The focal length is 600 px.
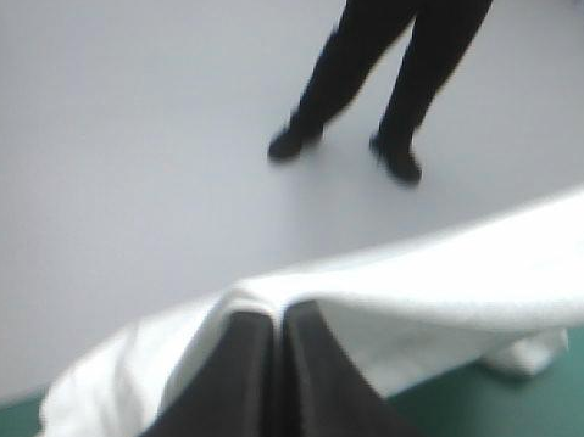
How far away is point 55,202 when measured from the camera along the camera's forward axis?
1.553 m

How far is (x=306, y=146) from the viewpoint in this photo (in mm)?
1886

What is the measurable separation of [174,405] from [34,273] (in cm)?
141.6

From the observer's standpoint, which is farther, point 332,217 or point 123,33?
point 123,33

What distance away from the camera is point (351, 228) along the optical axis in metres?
1.625

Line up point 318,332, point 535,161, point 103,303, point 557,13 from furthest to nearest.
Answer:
point 557,13, point 535,161, point 103,303, point 318,332

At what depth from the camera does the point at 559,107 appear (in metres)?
2.353

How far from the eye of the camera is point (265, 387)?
9.2 centimetres

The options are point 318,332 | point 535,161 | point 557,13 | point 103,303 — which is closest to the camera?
point 318,332

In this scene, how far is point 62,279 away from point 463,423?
41.89 inches

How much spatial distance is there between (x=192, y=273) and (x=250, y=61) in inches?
44.18

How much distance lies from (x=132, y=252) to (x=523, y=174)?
125.0cm

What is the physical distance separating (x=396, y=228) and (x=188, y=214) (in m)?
0.564

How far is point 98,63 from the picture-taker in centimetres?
211.9

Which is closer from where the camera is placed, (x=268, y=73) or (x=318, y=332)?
(x=318, y=332)

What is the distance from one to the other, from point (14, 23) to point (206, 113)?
0.927 meters

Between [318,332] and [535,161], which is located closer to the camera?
[318,332]

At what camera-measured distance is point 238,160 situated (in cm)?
179.0

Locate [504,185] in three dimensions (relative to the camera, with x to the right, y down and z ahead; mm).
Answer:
(655, -104, 1890)

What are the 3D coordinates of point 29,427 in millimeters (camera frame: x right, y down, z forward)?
(-209, 167, 491)

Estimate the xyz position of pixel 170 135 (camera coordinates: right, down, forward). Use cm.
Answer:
(-37.7, -25.7, 184.3)

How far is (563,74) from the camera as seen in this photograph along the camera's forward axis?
102.00 inches

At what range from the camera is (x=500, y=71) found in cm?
253.1
